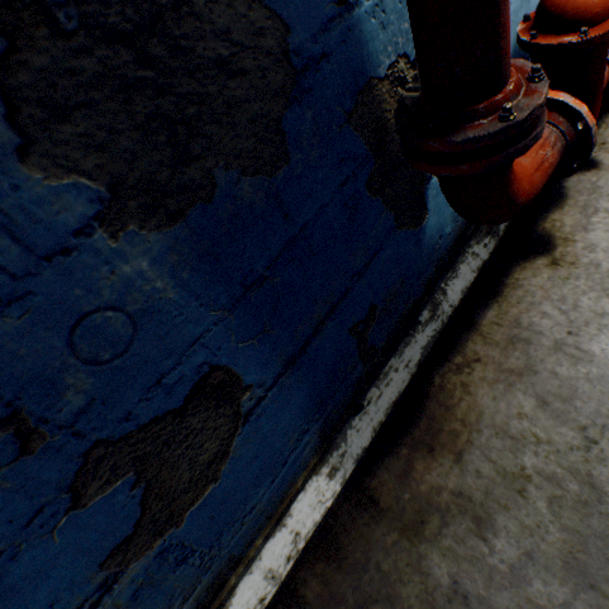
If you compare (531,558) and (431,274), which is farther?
(431,274)

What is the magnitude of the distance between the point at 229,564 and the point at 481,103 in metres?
1.51

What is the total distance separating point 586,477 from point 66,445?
144 cm

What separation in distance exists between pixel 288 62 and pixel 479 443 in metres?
1.34

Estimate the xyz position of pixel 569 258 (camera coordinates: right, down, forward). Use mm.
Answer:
(1181, -203, 1702)

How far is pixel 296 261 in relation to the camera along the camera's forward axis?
3.52 feet

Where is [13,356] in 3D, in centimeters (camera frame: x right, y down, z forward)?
(-46, 8, 69)

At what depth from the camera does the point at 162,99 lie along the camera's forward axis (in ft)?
2.31

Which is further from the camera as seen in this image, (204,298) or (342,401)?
(342,401)

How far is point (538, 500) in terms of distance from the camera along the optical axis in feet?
4.13

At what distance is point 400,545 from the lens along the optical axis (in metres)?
1.35

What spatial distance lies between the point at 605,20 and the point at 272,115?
131 centimetres

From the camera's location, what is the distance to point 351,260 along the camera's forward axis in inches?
48.8

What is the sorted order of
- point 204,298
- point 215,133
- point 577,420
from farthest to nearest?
1. point 577,420
2. point 204,298
3. point 215,133

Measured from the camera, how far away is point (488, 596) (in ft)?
3.87

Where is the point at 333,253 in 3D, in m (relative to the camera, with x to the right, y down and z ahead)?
(0.09, -0.15, 1.17)

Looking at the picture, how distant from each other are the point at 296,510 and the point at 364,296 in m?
0.78

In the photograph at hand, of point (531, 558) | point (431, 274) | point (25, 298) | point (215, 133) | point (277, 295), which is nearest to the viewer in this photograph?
point (25, 298)

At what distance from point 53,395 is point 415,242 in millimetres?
1196

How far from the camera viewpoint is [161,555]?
1.09m

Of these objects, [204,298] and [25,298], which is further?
[204,298]

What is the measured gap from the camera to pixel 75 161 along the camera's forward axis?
65cm

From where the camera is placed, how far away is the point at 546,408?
1.40m
